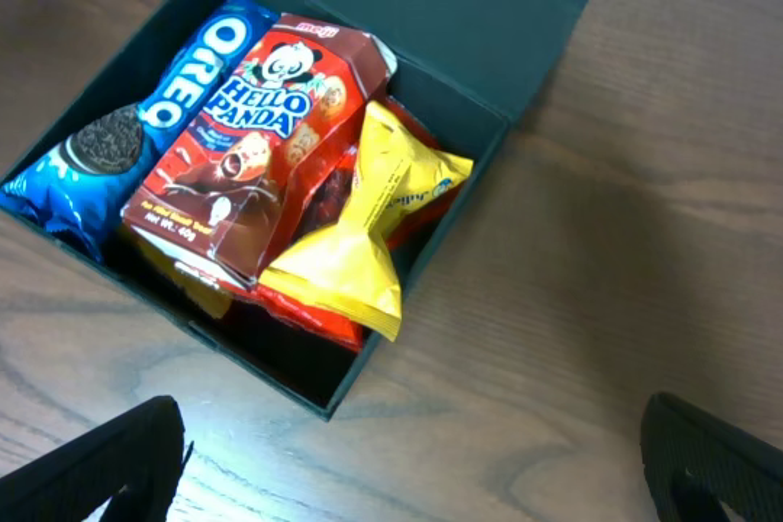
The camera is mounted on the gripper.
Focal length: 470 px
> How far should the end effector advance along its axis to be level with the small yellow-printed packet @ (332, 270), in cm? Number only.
11.9
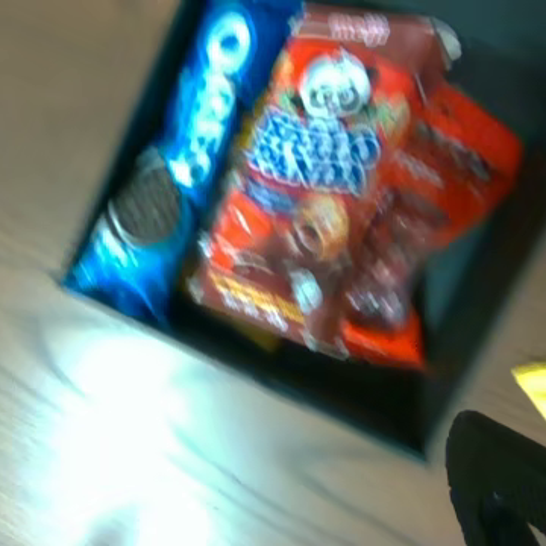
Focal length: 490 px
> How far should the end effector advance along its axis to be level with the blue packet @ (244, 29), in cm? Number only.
19.1
